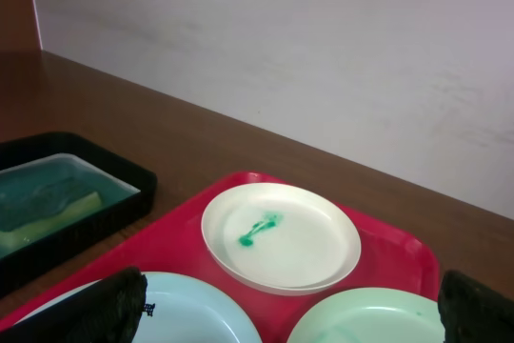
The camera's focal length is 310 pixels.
- Forward distance along the gripper's pointing direction, fingertips to the red tray near (398, 265) (m)? Tell me briefly.
- Estimated 0.23 m.
- Report fingertip-to-smeared plate near (281, 236) range. Answer in m. Answer in a sentence.
- It measures 0.29 m.
- Does reaching the pale mint plate near (365, 314) mean moving the hand left or right? Tell me briefly.
- Confirmed: right.
- L/R offset to the red tray near (398, 265) from the tips (m)? Tell me briefly.
- 0.13 m right or so.
- How big a vertical shift, in the gripper's own frame, aims the gripper at the pale mint plate near (365, 314) (m)? Tell me briefly.
- Around 0.18 m down, I think.
